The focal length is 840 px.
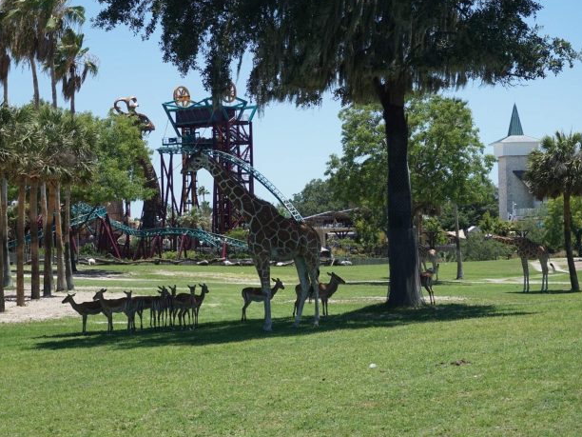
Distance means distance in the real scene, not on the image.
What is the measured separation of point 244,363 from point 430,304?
459 inches

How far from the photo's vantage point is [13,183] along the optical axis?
1381 inches

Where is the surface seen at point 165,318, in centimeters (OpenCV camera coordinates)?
(-376, 300, 2512)

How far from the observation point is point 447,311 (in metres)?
23.0

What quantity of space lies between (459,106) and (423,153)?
3519mm

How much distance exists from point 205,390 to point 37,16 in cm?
2981

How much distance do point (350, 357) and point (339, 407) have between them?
3539mm

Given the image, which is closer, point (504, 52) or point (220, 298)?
point (504, 52)

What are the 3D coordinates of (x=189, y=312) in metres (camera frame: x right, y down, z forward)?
(-2.91, 2.70, 24.01)

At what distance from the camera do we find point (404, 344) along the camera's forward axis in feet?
52.4

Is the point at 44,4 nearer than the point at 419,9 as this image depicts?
No

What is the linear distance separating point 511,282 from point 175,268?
2966 cm

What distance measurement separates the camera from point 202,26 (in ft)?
74.0

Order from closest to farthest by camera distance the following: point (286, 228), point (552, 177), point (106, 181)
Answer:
1. point (286, 228)
2. point (552, 177)
3. point (106, 181)

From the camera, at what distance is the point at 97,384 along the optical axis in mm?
14389

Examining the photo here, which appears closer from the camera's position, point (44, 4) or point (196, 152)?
point (196, 152)

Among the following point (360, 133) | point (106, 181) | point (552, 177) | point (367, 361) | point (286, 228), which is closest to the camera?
point (367, 361)

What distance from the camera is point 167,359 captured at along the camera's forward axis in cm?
1644

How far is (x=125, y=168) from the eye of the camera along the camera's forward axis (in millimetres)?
57982

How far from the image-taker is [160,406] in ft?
40.6

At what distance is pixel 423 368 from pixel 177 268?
178 feet

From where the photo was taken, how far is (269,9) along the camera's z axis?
21409mm

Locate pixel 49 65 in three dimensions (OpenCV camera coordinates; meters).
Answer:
(-11.80, -7.50, 40.78)
